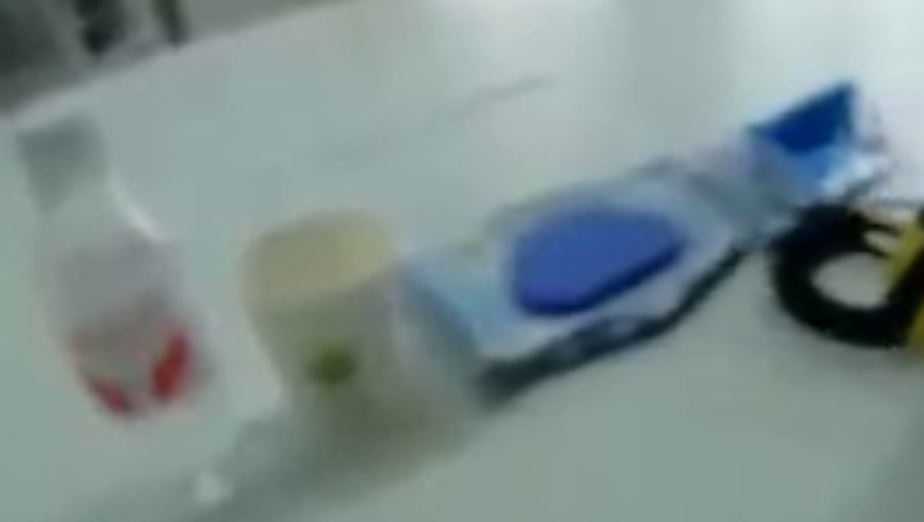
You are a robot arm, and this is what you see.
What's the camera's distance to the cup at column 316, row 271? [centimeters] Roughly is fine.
31 centimeters.
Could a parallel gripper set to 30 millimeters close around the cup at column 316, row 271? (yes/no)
No.
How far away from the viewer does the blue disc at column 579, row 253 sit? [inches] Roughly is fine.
16 inches.
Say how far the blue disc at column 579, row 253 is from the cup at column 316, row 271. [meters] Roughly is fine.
0.16 meters.
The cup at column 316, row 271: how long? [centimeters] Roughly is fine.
9 centimeters.
